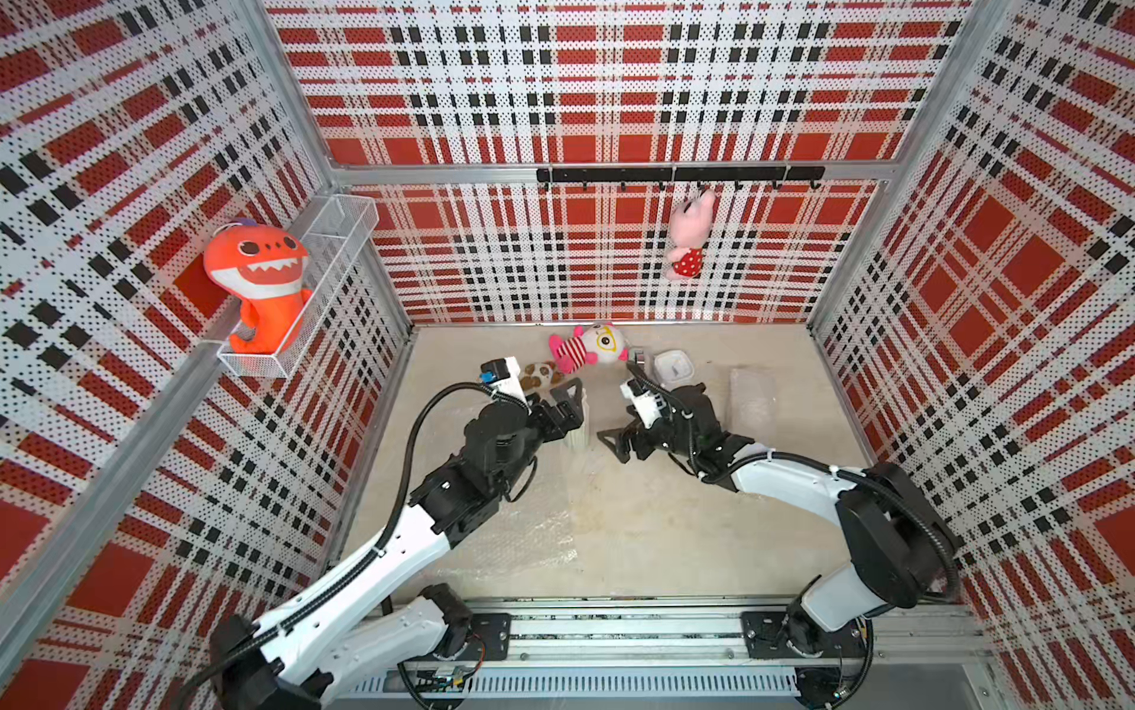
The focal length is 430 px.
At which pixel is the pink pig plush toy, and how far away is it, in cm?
(691, 222), 92.6 cm
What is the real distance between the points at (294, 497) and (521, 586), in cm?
46.1
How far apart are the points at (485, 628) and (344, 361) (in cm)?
64.8
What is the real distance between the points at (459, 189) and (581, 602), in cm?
89.3
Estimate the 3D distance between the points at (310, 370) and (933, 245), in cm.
125.5
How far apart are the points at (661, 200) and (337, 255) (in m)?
0.678
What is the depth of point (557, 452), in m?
0.982
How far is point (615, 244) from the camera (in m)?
1.089
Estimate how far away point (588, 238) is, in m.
1.072
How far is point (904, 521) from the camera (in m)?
0.487
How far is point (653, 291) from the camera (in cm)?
122.5
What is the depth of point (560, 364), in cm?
110.4
